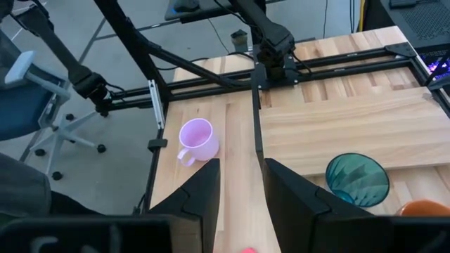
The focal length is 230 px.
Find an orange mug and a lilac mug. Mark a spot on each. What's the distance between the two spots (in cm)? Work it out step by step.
Orange mug: pixel (424, 207), depth ~ 37.7 cm
Lilac mug: pixel (205, 148), depth ~ 55.9 cm
Gap across the image ~ 38.6 cm
Depth gap = 55.9 - 37.7 = 18.2 cm
Distance = sqrt(gap across the image**2 + depth gap**2) = sqrt(38.6**2 + 18.2**2) = 42.7 cm
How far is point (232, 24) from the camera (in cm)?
243.0
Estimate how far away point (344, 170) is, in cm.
41.2
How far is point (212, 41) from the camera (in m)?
2.350
